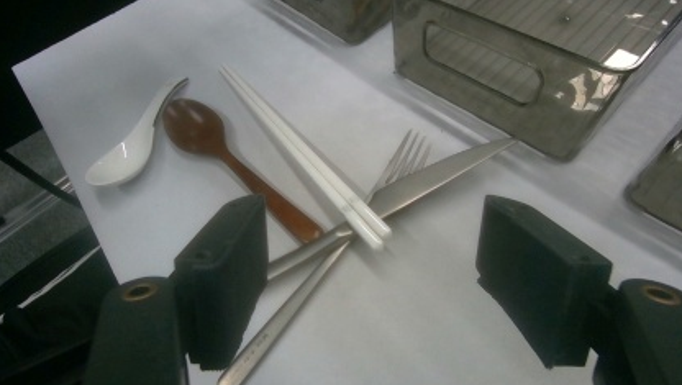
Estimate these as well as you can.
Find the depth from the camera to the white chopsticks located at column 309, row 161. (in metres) Approx. 0.256m
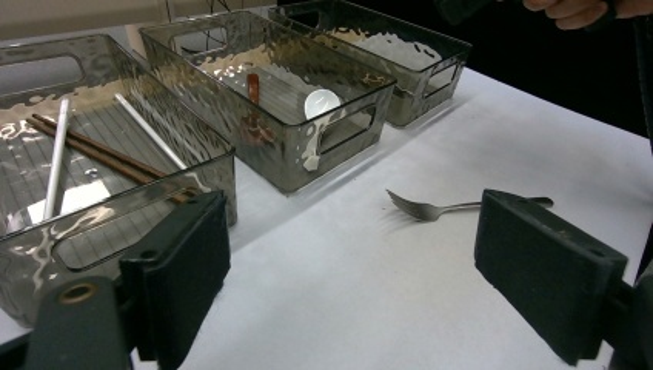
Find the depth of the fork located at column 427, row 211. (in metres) Approx. 0.302m
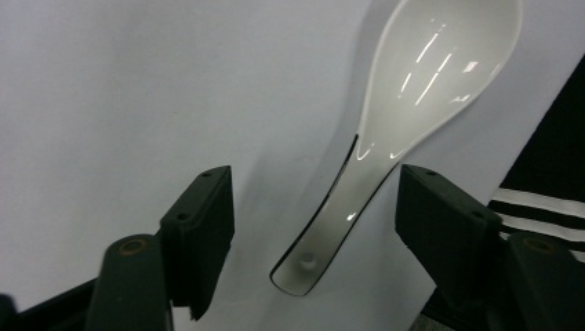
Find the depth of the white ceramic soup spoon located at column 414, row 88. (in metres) Approx. 0.118m
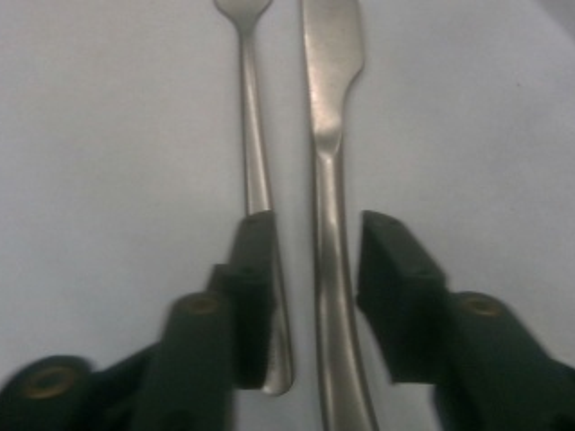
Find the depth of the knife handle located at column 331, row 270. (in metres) Approx. 0.133m
